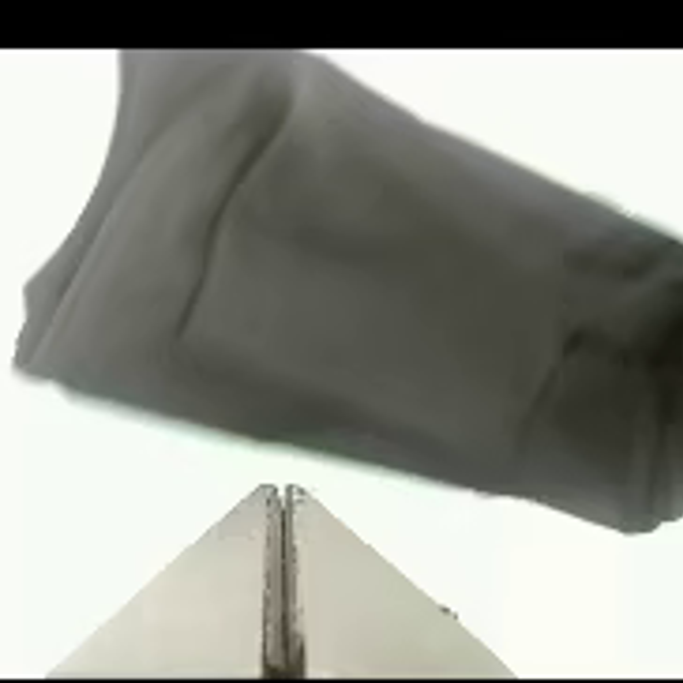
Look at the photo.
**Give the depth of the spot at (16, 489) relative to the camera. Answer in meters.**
0.359 meters

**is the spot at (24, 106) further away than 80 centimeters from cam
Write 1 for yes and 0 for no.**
0

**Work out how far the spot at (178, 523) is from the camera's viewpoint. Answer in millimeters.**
388 millimeters

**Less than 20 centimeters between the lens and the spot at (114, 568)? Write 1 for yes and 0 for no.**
0

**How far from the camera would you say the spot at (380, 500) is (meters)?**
0.427 meters

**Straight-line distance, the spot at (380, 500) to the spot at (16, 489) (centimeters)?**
16.6 centimeters

